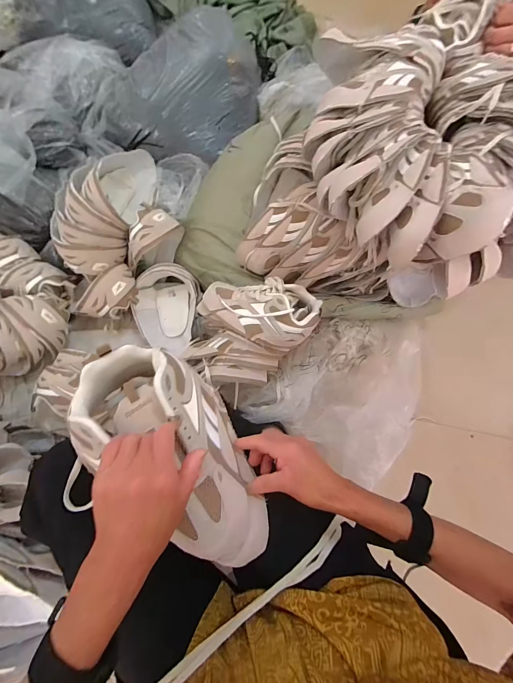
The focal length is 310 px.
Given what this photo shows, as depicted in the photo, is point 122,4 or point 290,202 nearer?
point 290,202

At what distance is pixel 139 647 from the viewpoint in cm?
36.8

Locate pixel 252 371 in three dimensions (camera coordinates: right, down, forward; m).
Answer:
(-0.009, 0.064, 0.656)

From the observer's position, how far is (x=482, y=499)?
715 millimetres

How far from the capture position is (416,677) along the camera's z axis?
0.886 ft

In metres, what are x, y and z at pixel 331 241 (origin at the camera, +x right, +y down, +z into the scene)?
(0.149, -0.199, 0.616)

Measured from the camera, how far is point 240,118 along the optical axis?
989mm

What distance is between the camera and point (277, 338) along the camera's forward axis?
1.935 ft

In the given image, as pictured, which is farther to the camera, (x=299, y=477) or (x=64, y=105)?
(x=64, y=105)

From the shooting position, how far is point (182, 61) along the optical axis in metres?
0.940

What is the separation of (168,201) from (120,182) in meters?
0.129

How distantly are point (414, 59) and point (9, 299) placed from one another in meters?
0.930

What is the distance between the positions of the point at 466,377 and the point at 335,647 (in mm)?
958

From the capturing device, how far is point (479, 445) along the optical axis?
75.2 centimetres

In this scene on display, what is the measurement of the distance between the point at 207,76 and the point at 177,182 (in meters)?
0.367

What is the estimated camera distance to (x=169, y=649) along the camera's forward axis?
1.175 feet

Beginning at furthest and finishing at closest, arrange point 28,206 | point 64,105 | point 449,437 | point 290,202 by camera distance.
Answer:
1. point 64,105
2. point 28,206
3. point 449,437
4. point 290,202

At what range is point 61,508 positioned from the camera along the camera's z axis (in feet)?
1.098

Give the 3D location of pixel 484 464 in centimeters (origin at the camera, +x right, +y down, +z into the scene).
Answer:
(53.8, 29.0, 73.6)

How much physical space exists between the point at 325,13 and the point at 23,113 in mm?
1212

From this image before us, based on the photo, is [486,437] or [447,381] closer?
[486,437]

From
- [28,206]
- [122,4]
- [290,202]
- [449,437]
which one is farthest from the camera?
[122,4]

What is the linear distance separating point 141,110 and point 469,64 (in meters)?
0.808
